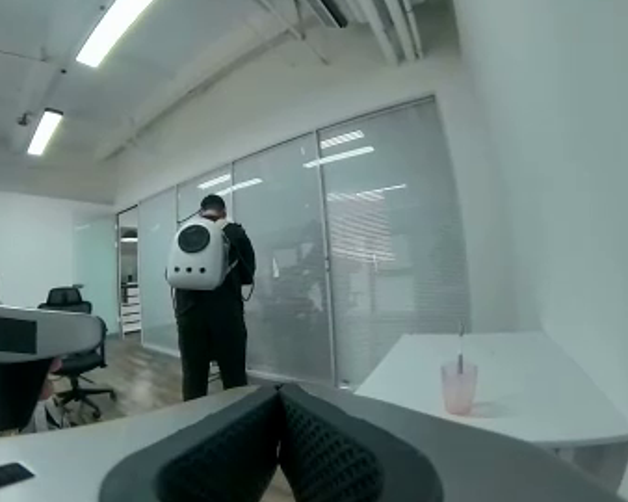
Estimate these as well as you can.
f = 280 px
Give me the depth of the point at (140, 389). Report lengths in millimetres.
Looks like 2276mm.
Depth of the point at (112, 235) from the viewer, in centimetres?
The camera is 443.0cm from the point at (112, 235).
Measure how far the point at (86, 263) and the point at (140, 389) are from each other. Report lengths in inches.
About 120.2in.
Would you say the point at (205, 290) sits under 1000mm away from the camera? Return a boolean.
False
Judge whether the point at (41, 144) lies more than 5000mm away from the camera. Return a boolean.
False
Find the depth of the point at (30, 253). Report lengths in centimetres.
Depth: 317.9cm.
